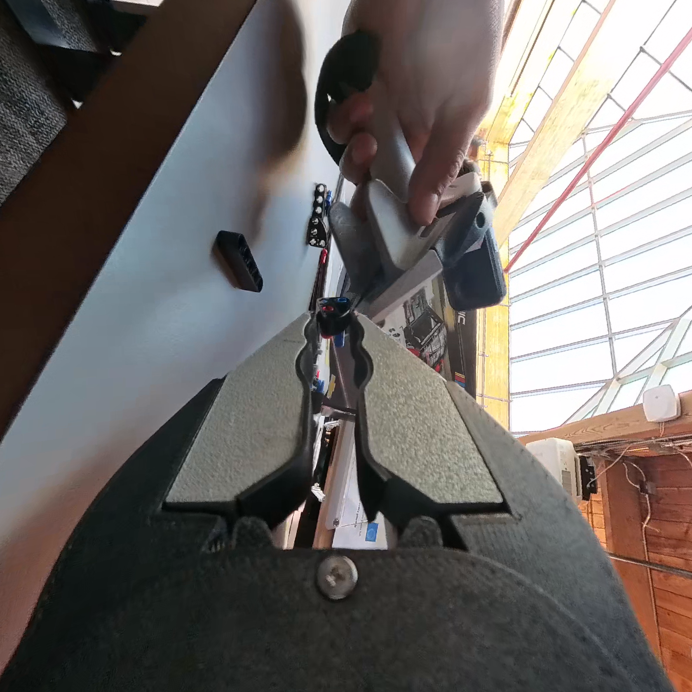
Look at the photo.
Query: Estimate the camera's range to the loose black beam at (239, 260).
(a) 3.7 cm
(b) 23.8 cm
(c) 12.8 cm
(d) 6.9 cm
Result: (c)
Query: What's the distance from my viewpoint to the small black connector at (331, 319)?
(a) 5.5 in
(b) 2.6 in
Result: (a)
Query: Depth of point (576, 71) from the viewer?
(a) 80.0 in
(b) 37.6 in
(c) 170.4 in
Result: (c)
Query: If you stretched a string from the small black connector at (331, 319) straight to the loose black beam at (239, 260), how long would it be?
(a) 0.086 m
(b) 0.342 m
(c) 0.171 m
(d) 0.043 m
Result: (d)
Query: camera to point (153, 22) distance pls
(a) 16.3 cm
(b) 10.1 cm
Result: (b)
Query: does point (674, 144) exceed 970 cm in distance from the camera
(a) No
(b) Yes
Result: (a)
